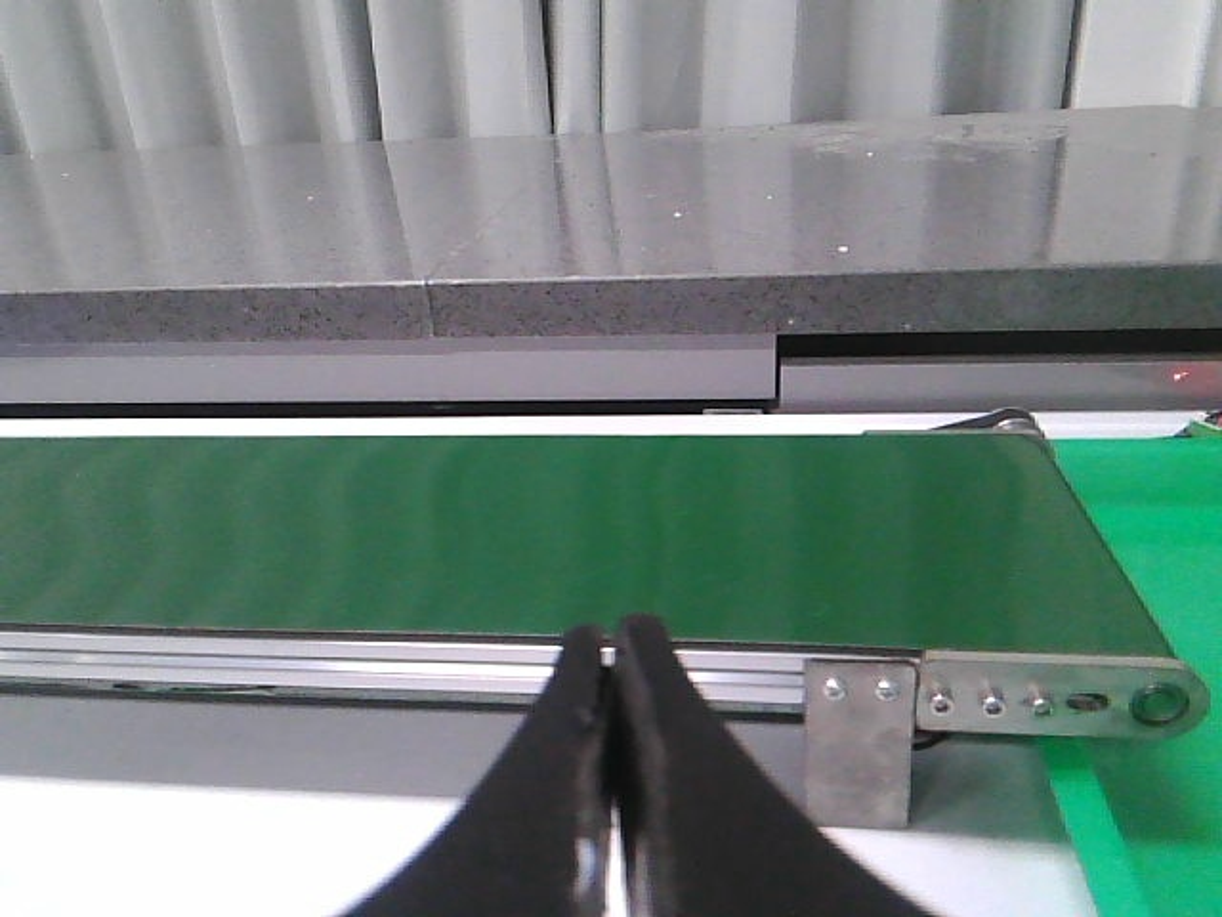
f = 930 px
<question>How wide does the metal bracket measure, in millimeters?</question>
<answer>33</answer>
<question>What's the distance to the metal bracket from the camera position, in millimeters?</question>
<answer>296</answer>
